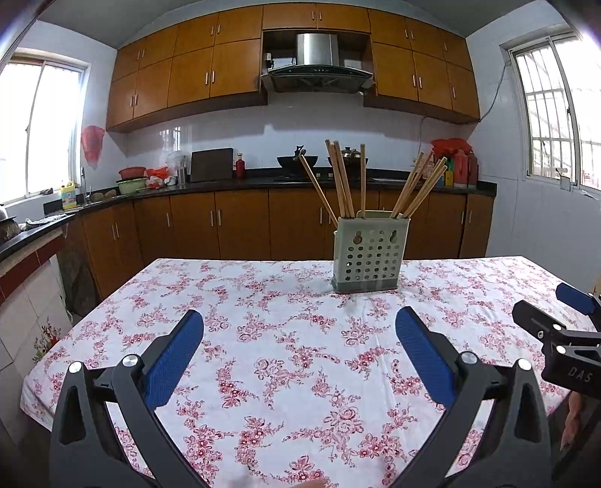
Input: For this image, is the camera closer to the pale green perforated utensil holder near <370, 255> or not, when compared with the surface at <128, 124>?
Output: Yes.
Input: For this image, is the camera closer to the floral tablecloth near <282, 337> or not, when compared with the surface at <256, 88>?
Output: Yes.
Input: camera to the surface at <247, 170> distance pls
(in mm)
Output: Maybe 1947 millimetres.
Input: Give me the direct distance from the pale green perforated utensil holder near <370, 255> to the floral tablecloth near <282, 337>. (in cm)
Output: About 20.4 centimetres apart.
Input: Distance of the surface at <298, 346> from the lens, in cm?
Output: Looks like 27.9 centimetres.
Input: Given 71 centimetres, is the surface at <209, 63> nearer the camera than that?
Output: No.
